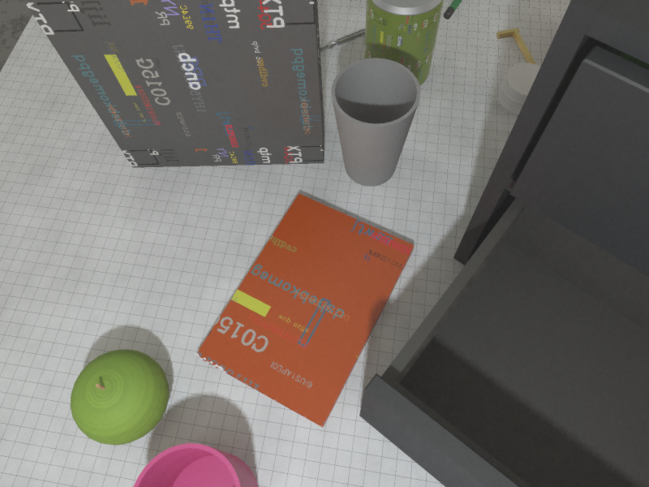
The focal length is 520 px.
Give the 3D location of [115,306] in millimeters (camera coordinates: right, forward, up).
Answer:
(-191, 472, -58)

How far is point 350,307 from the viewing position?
450mm

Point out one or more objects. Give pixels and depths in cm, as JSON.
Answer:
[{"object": "cup", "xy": [374, 103], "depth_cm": 48.8}, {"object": "book", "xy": [307, 308], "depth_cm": 45.1}, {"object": "hex key", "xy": [518, 41], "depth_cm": 58.7}]

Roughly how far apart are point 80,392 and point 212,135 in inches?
9.84

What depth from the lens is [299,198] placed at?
0.500m

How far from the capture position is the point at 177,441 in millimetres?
419

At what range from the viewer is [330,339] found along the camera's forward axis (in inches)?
17.25

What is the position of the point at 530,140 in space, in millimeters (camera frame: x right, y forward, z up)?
(125, 312, 63)

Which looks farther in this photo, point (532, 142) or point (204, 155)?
point (204, 155)

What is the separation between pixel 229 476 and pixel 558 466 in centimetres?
25.1

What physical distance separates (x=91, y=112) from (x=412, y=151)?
0.356m

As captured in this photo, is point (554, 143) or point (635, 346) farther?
point (635, 346)

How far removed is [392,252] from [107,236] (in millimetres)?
276

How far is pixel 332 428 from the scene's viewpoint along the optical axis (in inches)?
16.49

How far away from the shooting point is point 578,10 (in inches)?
9.08

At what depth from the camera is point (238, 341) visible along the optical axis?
0.440 meters

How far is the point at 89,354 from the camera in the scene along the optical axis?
17.84 inches

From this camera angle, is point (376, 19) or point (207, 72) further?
point (376, 19)
